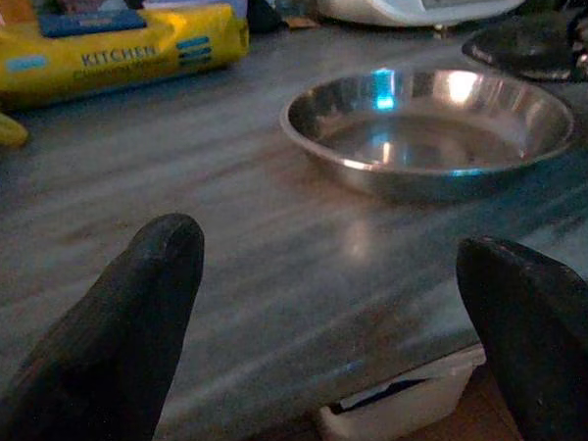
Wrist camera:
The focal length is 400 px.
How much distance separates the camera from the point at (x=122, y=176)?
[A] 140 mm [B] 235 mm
[B]
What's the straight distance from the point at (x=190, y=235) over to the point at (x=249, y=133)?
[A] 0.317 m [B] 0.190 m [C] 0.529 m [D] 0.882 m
[B]
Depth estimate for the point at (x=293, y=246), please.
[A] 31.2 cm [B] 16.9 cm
[B]
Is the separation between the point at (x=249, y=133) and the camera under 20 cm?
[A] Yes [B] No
[B]
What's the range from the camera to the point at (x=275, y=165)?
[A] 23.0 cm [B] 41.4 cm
[A]
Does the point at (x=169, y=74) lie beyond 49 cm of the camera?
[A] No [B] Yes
[A]
